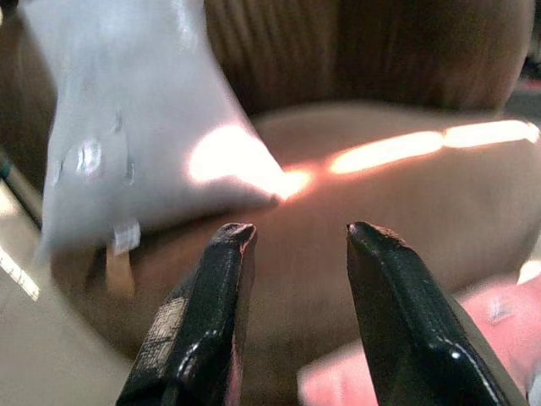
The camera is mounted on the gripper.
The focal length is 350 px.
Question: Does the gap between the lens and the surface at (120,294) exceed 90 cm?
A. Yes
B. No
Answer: B

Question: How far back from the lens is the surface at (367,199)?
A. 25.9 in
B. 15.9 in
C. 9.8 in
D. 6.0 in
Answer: B

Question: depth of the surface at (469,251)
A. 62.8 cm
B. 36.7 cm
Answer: B

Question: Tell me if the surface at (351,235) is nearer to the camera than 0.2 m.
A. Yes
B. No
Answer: A

